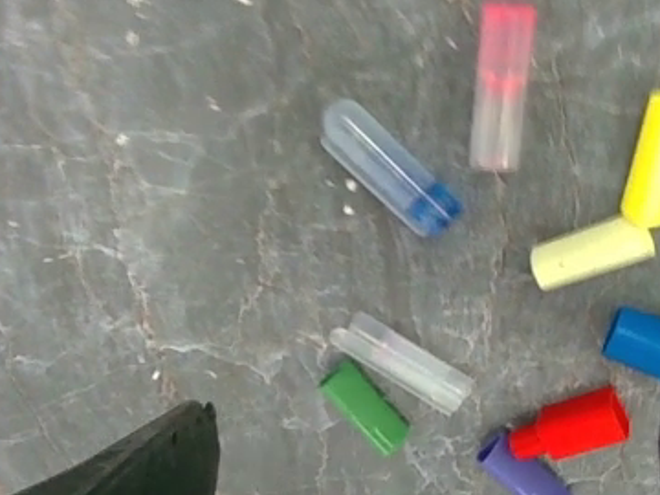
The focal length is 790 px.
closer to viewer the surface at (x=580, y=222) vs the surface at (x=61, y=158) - The surface at (x=580, y=222)
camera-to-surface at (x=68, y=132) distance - 25.5 cm
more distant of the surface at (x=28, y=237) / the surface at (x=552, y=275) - The surface at (x=28, y=237)
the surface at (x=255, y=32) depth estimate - 22.1 cm
